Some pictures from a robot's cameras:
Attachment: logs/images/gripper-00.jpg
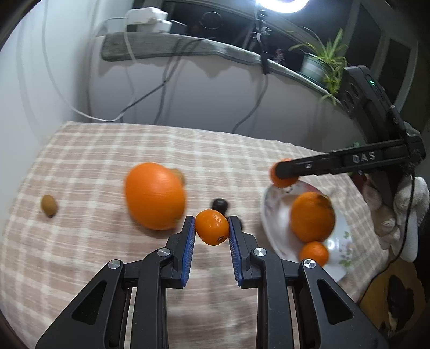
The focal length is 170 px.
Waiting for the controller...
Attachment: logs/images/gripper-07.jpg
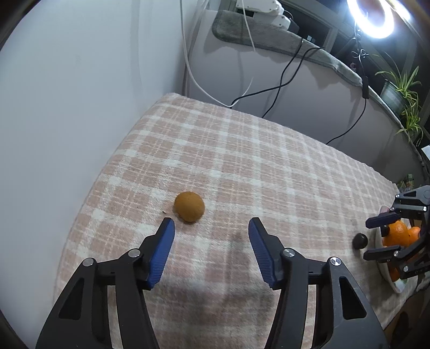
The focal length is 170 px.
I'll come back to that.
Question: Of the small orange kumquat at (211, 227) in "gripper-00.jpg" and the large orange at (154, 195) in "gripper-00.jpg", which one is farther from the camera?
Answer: the large orange

